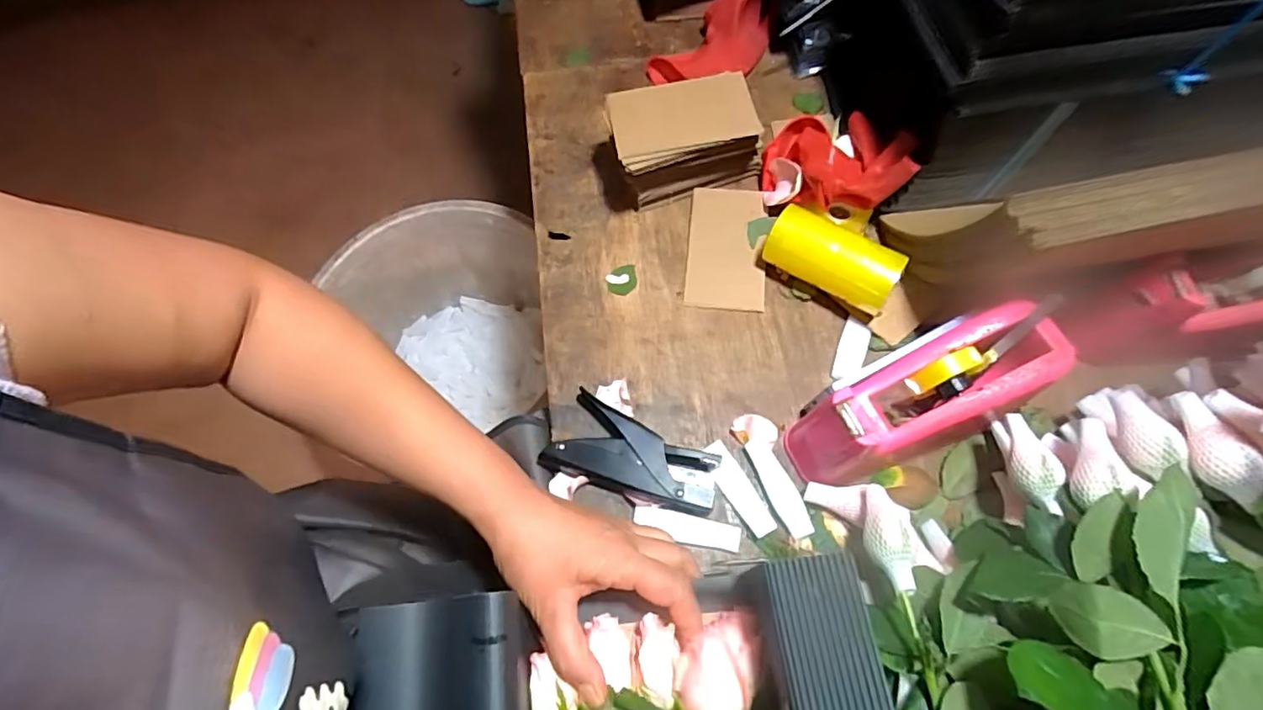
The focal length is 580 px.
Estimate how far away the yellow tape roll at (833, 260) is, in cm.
54.2
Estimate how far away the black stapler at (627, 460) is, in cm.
50.3
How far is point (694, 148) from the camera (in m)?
0.539
